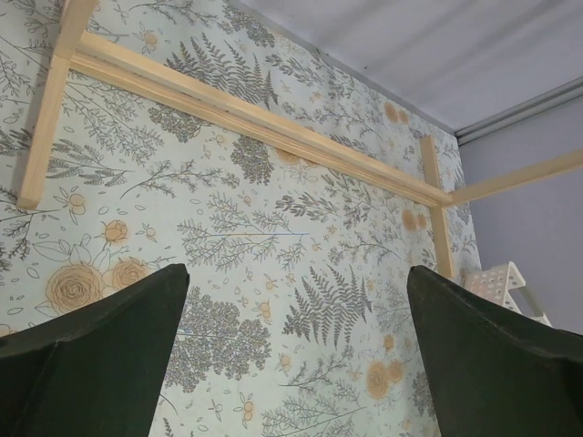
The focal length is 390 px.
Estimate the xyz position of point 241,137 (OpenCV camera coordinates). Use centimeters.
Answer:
(-5.6, -9.2, 45.0)

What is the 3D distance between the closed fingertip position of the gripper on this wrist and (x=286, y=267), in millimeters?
297

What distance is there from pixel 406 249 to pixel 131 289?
1.809 ft

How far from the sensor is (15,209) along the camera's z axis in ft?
0.95

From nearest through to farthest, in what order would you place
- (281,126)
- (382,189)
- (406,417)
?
(281,126), (406,417), (382,189)

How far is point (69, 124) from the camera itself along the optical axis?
33.1 cm

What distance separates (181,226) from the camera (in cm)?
37.3

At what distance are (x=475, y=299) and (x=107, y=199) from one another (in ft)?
1.02

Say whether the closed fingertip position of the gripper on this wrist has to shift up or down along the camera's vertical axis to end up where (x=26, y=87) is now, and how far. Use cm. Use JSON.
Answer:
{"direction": "up", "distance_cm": 12.4}

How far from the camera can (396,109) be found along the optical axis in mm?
714

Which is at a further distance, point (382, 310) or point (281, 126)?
point (382, 310)

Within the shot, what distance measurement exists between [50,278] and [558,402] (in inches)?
12.62

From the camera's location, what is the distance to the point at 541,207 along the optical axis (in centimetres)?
76.9

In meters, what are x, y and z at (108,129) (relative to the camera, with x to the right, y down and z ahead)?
(-0.162, -0.079, 0.351)

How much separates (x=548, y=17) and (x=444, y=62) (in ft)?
0.53

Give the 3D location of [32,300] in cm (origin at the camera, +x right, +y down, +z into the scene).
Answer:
(-18.4, 5.9, 28.1)

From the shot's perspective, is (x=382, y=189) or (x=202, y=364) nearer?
(x=202, y=364)

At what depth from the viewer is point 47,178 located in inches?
12.18

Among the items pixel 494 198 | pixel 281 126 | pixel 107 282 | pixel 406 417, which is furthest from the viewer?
pixel 494 198

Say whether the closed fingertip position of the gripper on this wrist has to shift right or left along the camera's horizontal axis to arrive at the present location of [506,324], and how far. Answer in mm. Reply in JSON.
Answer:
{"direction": "right", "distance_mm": 46}

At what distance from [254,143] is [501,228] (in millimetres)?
618

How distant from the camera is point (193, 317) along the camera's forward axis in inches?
14.05

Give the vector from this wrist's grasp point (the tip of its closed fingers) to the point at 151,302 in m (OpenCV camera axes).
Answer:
(-0.044, 0.004, -0.033)

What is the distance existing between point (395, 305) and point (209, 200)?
12.37 inches

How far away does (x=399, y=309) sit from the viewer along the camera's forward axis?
0.56m

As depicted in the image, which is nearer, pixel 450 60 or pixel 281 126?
pixel 281 126

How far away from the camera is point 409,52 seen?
0.65 metres
